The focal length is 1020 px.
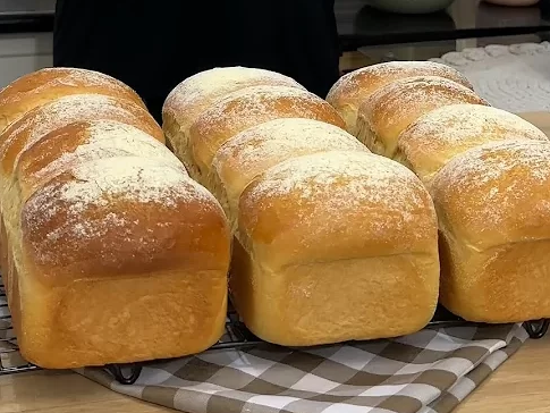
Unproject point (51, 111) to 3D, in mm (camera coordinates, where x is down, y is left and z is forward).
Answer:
(-90, 213, 973)

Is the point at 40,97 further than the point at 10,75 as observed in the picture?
No

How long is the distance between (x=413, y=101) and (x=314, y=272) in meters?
0.31

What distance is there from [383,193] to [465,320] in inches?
5.6

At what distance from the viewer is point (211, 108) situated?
1.02 metres

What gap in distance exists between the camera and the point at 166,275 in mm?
761

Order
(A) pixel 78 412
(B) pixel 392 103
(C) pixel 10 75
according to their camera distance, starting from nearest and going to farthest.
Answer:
(A) pixel 78 412 → (B) pixel 392 103 → (C) pixel 10 75

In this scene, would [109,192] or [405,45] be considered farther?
[405,45]

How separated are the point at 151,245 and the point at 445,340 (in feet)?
0.86

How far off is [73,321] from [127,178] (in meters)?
0.12

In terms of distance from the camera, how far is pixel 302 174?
0.81 meters

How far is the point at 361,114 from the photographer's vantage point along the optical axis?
112 cm

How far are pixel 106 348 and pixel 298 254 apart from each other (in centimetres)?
16

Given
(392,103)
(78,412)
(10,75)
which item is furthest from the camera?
(10,75)

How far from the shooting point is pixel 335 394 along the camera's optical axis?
76 centimetres

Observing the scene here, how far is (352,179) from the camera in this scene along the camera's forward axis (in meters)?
0.81

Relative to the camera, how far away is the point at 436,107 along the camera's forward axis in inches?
40.2

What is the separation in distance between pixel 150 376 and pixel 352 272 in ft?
0.57

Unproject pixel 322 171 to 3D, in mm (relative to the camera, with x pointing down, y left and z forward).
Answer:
(-28, -38, 815)

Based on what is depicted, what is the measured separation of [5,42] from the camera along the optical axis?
184 cm

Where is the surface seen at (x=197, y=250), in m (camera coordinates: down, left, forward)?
(0.03, 0.06, 0.76)

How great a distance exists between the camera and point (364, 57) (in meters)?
1.94
